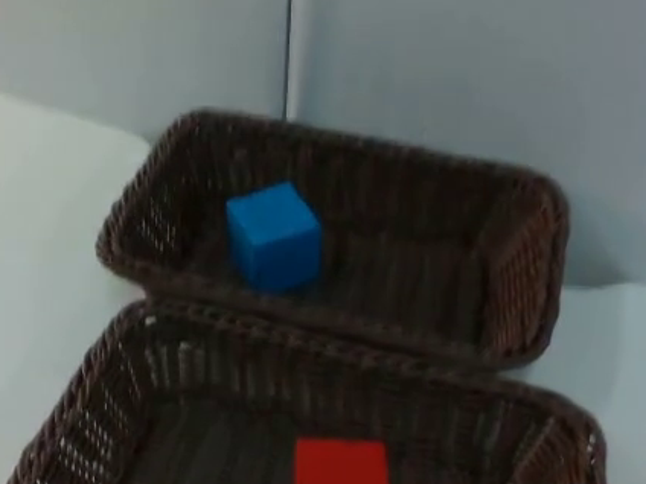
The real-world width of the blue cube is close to 62 mm.
